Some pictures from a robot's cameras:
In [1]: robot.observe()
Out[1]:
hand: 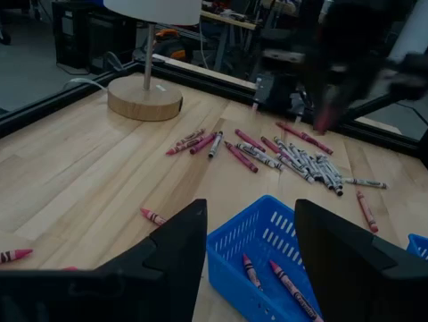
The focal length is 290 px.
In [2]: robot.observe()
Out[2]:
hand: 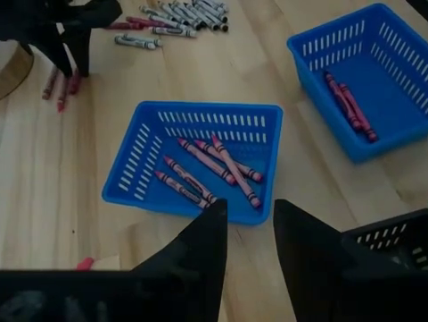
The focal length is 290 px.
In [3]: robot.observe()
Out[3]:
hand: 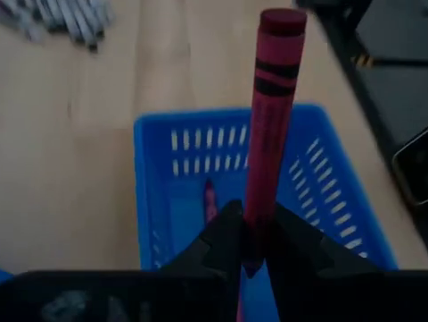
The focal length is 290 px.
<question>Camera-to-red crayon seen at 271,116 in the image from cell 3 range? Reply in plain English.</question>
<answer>In camera coordinates, the red crayon seen at 271,116 in the image from cell 3 has a depth of 6.8 centimeters.</answer>
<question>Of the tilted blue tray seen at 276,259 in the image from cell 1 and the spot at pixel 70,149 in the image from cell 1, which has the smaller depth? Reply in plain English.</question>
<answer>Of the two, the tilted blue tray seen at 276,259 in the image from cell 1 and the spot at pixel 70,149 in the image from cell 1, the one nearest the camera is the tilted blue tray seen at 276,259 in the image from cell 1.</answer>
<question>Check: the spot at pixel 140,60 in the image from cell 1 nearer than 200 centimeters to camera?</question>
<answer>yes</answer>
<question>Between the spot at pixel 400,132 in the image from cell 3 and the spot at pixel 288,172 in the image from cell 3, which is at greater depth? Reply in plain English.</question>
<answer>Of the spot at pixel 400,132 in the image from cell 3 and the spot at pixel 288,172 in the image from cell 3, the camera is farther from the spot at pixel 400,132 in the image from cell 3.</answer>
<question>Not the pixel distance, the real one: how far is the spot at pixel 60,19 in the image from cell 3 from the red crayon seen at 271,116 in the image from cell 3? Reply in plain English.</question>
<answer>The red crayon seen at 271,116 in the image from cell 3 lies at a distance from the spot at pixel 60,19 in the image from cell 3 of about 27.8 centimeters.</answer>
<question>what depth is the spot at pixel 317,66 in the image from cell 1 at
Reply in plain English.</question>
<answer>From where the picture was taken, the spot at pixel 317,66 in the image from cell 1 is about 29.0 centimeters away.</answer>
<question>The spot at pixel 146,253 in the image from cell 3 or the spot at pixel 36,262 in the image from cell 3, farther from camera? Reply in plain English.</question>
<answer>Of the pair the spot at pixel 146,253 in the image from cell 3 and the spot at pixel 36,262 in the image from cell 3, the one farther out is the spot at pixel 36,262 in the image from cell 3.</answer>
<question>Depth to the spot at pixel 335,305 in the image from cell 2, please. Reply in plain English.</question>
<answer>The spot at pixel 335,305 in the image from cell 2 sits 5.9 centimeters from the camera.</answer>
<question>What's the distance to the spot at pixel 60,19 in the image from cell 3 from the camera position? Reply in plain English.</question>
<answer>The distance from the camera to the spot at pixel 60,19 in the image from cell 3 is 26.8 centimeters.</answer>
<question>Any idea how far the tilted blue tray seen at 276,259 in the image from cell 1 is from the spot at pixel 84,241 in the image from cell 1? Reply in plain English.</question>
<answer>The distance from the tilted blue tray seen at 276,259 in the image from cell 1 to the spot at pixel 84,241 in the image from cell 1 is 20.5 centimeters.</answer>
